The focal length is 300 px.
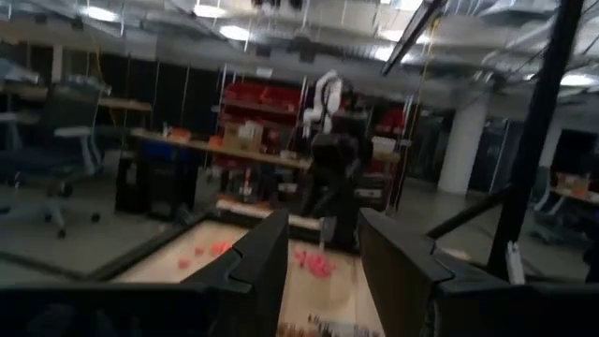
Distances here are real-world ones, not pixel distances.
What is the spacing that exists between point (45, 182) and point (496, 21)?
4515mm

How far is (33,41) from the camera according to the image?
4.582 meters

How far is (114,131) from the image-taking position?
3.240 metres

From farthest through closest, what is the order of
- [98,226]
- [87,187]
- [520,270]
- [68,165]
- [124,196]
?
1. [87,187]
2. [124,196]
3. [98,226]
4. [68,165]
5. [520,270]

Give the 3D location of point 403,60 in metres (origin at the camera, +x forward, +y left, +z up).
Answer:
(4.468, -1.512, 1.641)

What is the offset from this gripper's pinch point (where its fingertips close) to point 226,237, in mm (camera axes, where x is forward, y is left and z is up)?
(606, 187, -137)

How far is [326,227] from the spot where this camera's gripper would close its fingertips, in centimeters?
68.8

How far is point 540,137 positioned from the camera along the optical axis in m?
0.657

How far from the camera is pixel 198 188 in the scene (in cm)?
346.2

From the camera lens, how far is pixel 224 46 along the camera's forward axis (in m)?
4.681

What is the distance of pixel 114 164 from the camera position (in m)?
3.648

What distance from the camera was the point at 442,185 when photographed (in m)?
5.096

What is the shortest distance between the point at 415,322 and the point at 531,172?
773 millimetres

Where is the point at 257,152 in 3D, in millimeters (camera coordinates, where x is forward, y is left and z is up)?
(2833, 409, 178)

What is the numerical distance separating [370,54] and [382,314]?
4.850 metres

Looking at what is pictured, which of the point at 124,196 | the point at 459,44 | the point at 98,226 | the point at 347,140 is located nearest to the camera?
the point at 347,140

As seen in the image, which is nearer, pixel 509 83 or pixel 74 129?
pixel 74 129

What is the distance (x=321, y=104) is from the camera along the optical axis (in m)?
2.683

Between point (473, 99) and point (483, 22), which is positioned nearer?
point (483, 22)

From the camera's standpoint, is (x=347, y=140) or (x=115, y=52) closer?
(x=347, y=140)

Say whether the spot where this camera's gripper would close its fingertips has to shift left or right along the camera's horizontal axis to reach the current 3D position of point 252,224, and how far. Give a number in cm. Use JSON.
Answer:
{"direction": "left", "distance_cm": 13.9}

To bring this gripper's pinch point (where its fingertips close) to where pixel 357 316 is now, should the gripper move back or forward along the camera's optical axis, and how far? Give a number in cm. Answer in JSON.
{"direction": "forward", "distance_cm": 38.5}

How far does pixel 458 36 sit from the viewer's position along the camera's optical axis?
378.5 cm

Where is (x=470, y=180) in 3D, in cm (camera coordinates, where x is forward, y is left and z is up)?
(504.9, -282.4, -15.0)

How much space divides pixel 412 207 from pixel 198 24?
4.115 metres

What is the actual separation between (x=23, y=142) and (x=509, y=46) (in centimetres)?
520.5

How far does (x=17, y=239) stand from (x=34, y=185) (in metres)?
1.292
